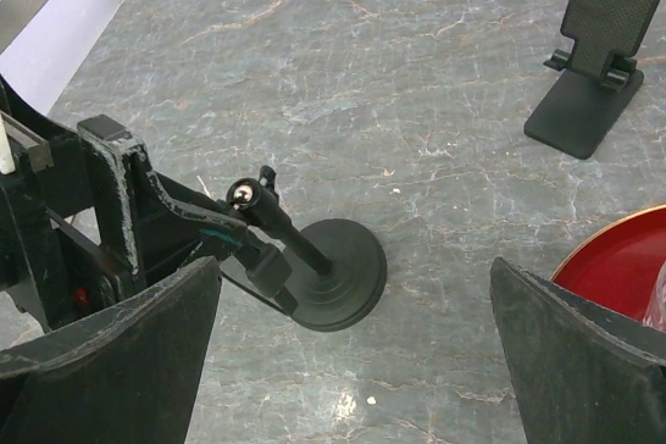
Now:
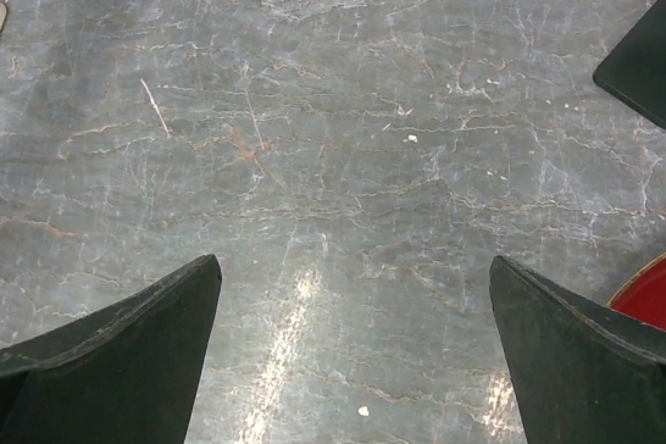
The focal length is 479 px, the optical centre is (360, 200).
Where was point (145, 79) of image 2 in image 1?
[200, 175]
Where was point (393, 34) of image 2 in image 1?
[377, 122]
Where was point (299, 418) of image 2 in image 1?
[320, 413]
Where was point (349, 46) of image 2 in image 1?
[346, 134]
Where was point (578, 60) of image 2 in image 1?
[512, 121]
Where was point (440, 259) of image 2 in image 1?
[423, 274]
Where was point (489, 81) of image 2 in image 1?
[449, 144]
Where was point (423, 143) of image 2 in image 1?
[404, 193]
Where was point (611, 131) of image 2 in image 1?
[542, 166]
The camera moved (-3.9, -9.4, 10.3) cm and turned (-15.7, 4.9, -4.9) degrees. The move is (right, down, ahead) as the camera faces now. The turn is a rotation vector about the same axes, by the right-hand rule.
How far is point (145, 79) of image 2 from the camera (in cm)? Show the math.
Same point in image 1: (200, 175)
Lens distortion: small
Corrected for the turn = (200, 175) rotated by (15.7, -4.9, 4.9) degrees = (151, 18)
Shift in y = 18 - 79 = -61 px
Pixels from centre = 18 - 200 = -182 px
Depth = (focal length * move down - pixels from centre * move ahead) / shift = (479 * (-9.4) - (-182) * 10.3) / (-61) = (-4502.6 - (-1874.6)) / (-61) = -2628 / (-61) = 43.1 cm
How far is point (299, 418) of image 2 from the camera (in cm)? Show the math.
Same point in image 1: (320, 413)
Lens distortion: small
Corrected for the turn = (320, 413) rotated by (15.7, -4.9, 4.9) degrees = (271, 266)
Shift in y = 266 - 418 = -152 px
Pixels from centre = 266 - 200 = 66 px
Depth = (focal length * move down - pixels from centre * move ahead) / shift = (479 * (-9.4) - 66 * 10.3) / (-152) = (-4502.6 - 679.8) / (-152) = -5182.4 / (-152) = 34.1 cm
